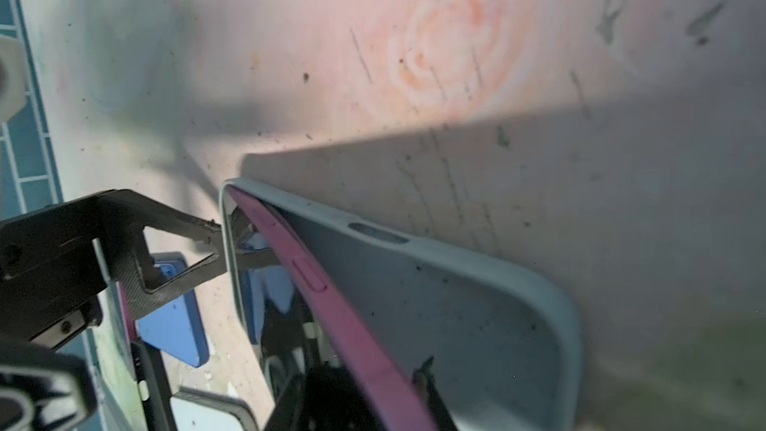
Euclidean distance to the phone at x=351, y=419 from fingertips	2.4 cm
